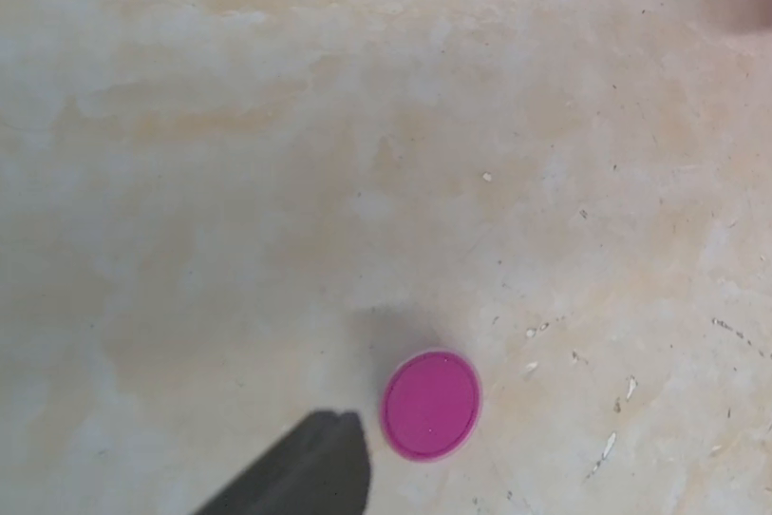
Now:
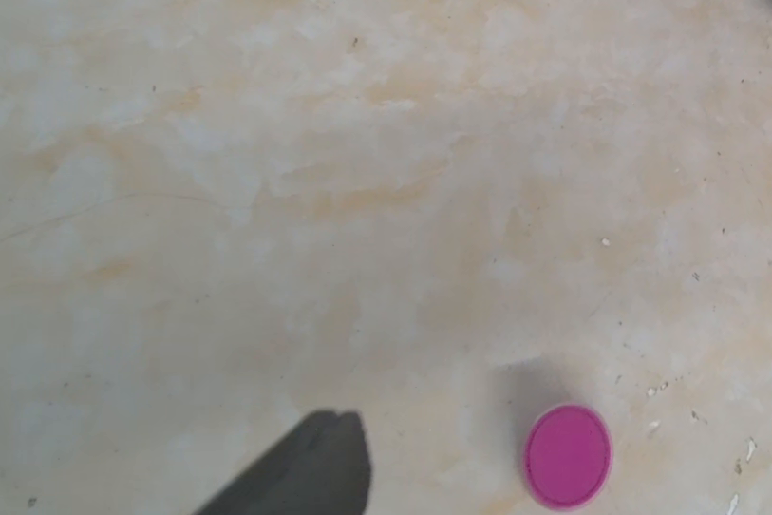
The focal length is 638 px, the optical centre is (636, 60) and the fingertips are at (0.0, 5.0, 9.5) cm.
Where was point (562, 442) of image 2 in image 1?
[427, 390]
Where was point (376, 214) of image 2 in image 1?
[215, 141]
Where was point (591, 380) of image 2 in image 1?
[464, 322]
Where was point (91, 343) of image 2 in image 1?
out of view
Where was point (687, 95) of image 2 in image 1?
[583, 23]
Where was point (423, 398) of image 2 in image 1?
[270, 346]
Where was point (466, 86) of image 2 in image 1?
[330, 0]
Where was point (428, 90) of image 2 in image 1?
[284, 2]
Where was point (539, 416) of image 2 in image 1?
[401, 363]
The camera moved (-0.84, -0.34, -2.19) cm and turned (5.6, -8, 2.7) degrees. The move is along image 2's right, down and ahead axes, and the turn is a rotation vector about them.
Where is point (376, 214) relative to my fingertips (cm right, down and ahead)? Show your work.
In image 1: (215, 141)
Lens distortion: small
Without the rotation = (215, 141) rotated by (-5.6, 8, -2.7) degrees = (332, 213)
Parallax in x = 332 - 376 = -44 px
Pixels from centre = 332 - 636 = -304 px
Depth = (focal length * move right - pixels from centre * move ahead) / parallax = (638 * (-0.84) - (-304) * (-2.19)) / (-44) = (-535.92 - 665.76) / (-44) = -1201.68 / (-44) = 27.3 cm
Right of the camera ~ -11.2 cm
Down from the camera ~ 6.2 cm
Offset = (right, down, depth) - fingertips = (-11.2, 6.2, 27.3) - (0.0, 5.0, 9.5) = (-11.2, 1.2, 17.8) cm
Between the fingers? no
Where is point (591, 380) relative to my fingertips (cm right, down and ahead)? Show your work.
In image 1: (464, 322)
Lens distortion: small
Without the rotation = (464, 322) rotated by (-5.6, 8, -2.7) degrees = (565, 396)
Parallax in x = 565 - 591 = -26 px
Pixels from centre = 565 - 636 = -71 px
Depth = (focal length * move right - pixels from centre * move ahead) / parallax = (638 * (-0.84) - (-71) * (-2.19)) / (-26) = (-535.92 - 155.49) / (-26) = -691.41 / (-26) = 26.6 cm
Right of the camera ~ -1.9 cm
Down from the camera ~ 12.5 cm
Offset = (right, down, depth) - fingertips = (-1.9, 12.5, 26.6) - (0.0, 5.0, 9.5) = (-1.9, 7.5, 17.1) cm
Between the fingers? no
